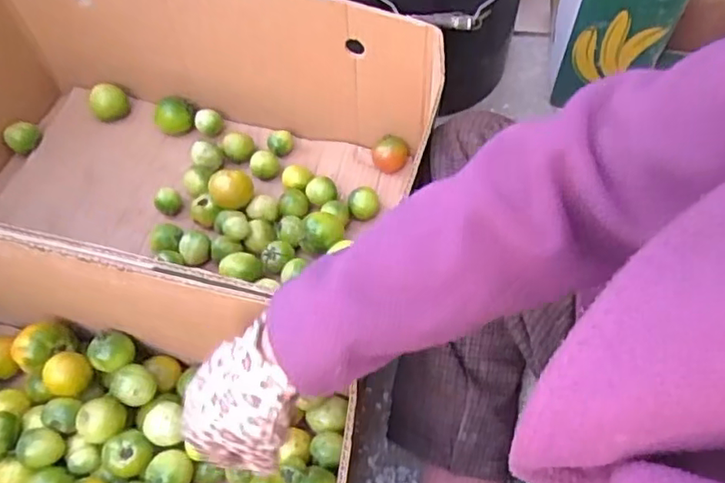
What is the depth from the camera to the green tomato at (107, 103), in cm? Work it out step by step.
Edges: (88, 103), (131, 103)
Physical span parallel to the image plane ≈ 5.5 cm
Span in pixels = 131 - 88 = 43 px
Focal length ≈ 590 px
Distance = focal length · physical span / span in pixels = 590 · 5.5 / 43 = 75.5 cm
